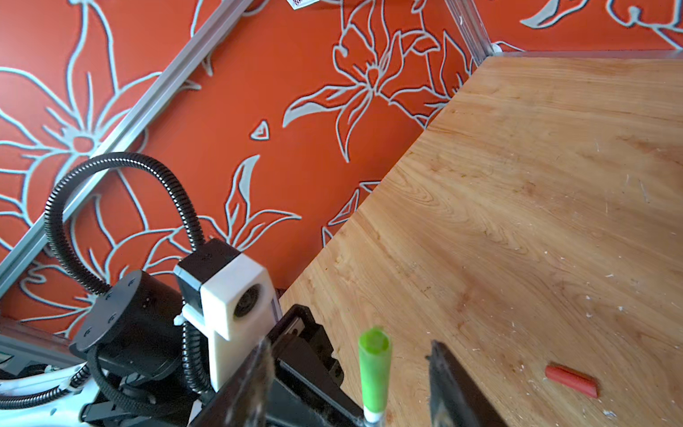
I need to know if the spot at pixel [357, 24] is closer than 130 cm to the camera. Answer in JSON.
=> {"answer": true}
What's the length of the vector from the spot at pixel [195, 362] to the spot at pixel [679, 78], in centimeters? Answer in JSON.
=> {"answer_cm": 61.1}
How far is the spot at pixel [357, 24] from the spot at pixel [615, 171], in centimeters? Answer in JSON.
=> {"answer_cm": 48.4}
Which is farther out, the spot at pixel [110, 126] or the spot at pixel [247, 360]? Answer in JSON.
=> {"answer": "spot at pixel [110, 126]"}
If I'm looking through this camera, how far away is the spot at pixel [615, 171], in centimeters? Answer in JSON.
=> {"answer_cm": 36.4}
For this image, determine the depth of the spot at pixel [283, 200]. Report lengths in centimeters. Answer in JSON.
=> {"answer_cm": 66.4}
Guess how far the spot at pixel [679, 78] is from the lens. Report lengths in centimeters. Answer in JSON.
=> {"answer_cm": 36.4}
Guess how far the spot at pixel [195, 362] is from the lens. Report lengths in centimeters. Answer in JSON.
=> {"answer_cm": 20.4}
